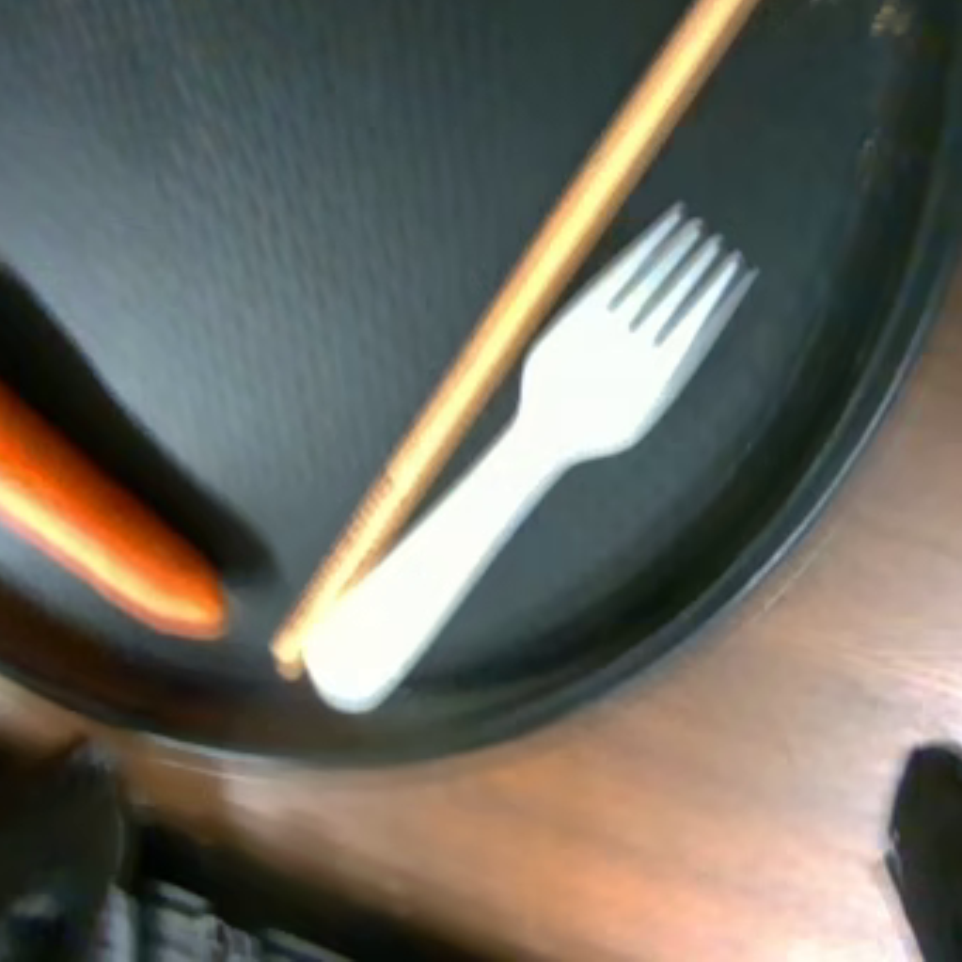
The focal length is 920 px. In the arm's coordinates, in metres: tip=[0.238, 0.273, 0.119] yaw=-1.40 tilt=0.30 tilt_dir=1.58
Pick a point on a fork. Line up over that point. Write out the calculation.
Fork: at (619, 351)
Going straight down, the gripper lands at: (670, 411)
Offset right in the picture ≈ -0.012 m
Offset up in the picture ≈ 0.013 m
Picture right, in the arm's axes = (cos(yaw), sin(yaw)) = (cos(-1.40), sin(-1.40)) = (0.170, -0.985)
Picture up, in the arm's axes = (-sin(yaw), cos(yaw)) = (0.985, 0.170)
Move = offset right · picture right + offset up · picture up = -0.012 · (0.170, -0.985) + 0.013 · (0.985, 0.170) = (0.011, 0.014) m
New position = tip + move = (0.238, 0.273) + (0.011, 0.014) = (0.249, 0.287) m
Distance to move = √(0.011² + 0.014²) = 0.018 m
Already lined up (within 0.02 m)? 0.018 < 0.02, so yes
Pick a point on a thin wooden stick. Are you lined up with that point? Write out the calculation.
Thin wooden stick: at (706, 29)
Going straight down, the gripper lands at: (670, 411)
Offset right in the picture ≈ 0.001 m
Offset up in the picture ≈ 0.078 m
Picture right, in the arm's axes = (cos(yaw), sin(yaw)) = (cos(-1.40), sin(-1.40)) = (0.170, -0.985)
Picture up, in the arm's axes = (-sin(yaw), cos(yaw)) = (0.985, 0.170)
Move = offset right · picture right + offset up · picture up = 0.001 · (0.170, -0.985) + 0.078 · (0.985, 0.170) = (0.077, 0.012) m
New position = tip + move = (0.238, 0.273) + (0.077, 0.012) = (0.315, 0.285) m
Distance to move = √(0.077² + 0.012²) = 0.078 m
Lined up (within 0.02 m)? 0.078 ≥ 0.02, so no
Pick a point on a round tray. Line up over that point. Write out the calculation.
Round tray: at (198, 162)
Going straight down, the gripper lands at: (670, 411)
Offset right in the picture ≈ -0.115 m
Offset up in the picture ≈ 0.051 m
Picture right, in the arm's axes = (cos(yaw), sin(yaw)) = (cos(-1.40), sin(-1.40)) = (0.170, -0.985)
Picture up, in the arm's axes = (-sin(yaw), cos(yaw)) = (0.985, 0.170)
Move = offset right · picture right + offset up · picture up = -0.115 · (0.170, -0.985) + 0.051 · (0.985, 0.170) = (0.031, 0.122) m
New position = tip + move = (0.238, 0.273) + (0.031, 0.122) = (0.269, 0.395) m
Distance to move = √(0.031² + 0.122²) = 0.126 m
Already lined up (within 0.02 m)? 0.126 ≥ 0.02, so no
